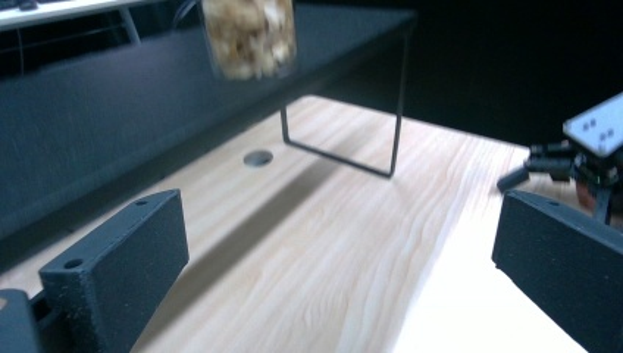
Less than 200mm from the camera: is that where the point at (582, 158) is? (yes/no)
No
